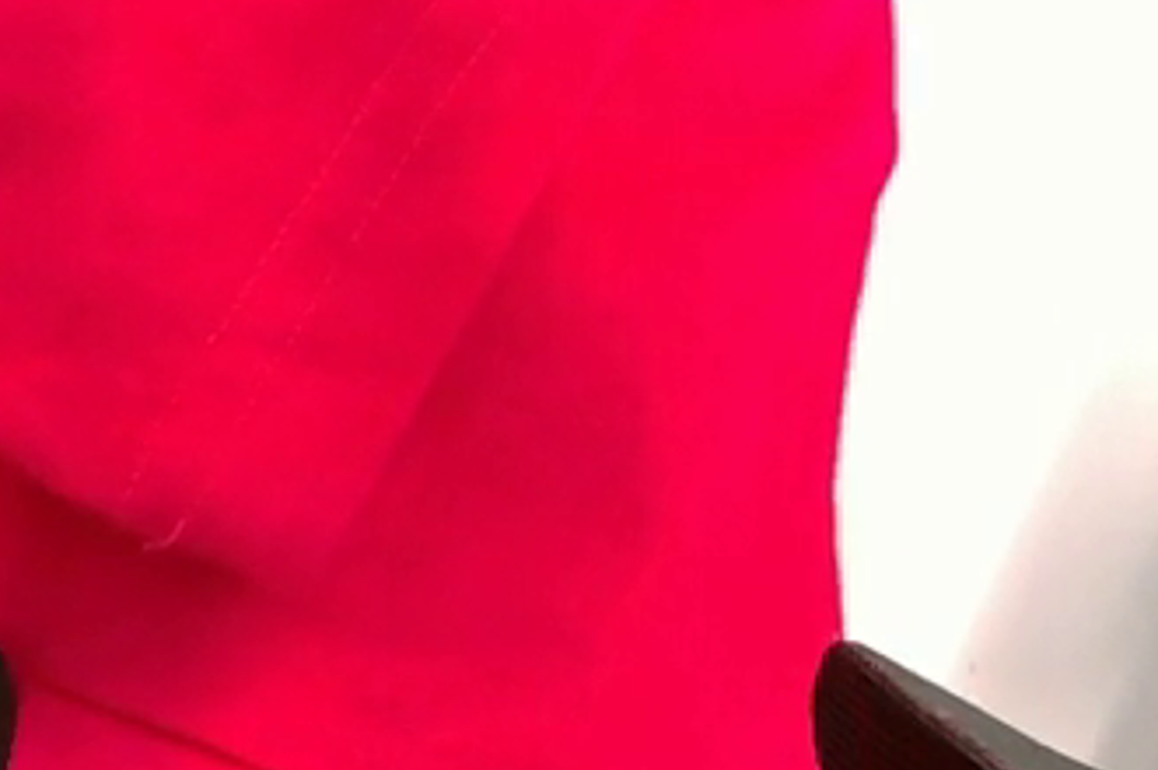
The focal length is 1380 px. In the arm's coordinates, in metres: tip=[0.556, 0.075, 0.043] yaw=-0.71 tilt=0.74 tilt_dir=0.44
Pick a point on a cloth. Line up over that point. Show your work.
Cloth: at (218, 211)
Where the gripper would land: (349, 614)
Gap right in the image ~ -0.016 m
Gap up in the image ~ 0.047 m
Image right, in the arm's axes = (cos(yaw), sin(yaw)) = (cos(-0.71), sin(-0.71)) = (0.758, -0.652)
Image up, in the arm's axes = (-sin(yaw), cos(yaw)) = (0.652, 0.758)
Move = gap right * image right + gap up * image up = -0.016 * (0.758, -0.652) + 0.047 * (0.652, 0.758) = (0.019, 0.046) m
Goal = tip + move = (0.556, 0.075) + (0.019, 0.046) = (0.575, 0.121) m
Length of the move = sqrt(0.019**2 + 0.046**2) = 0.050 m
Lined up before the move (within 0.02 m)? 0.050 >= 0.02, so no
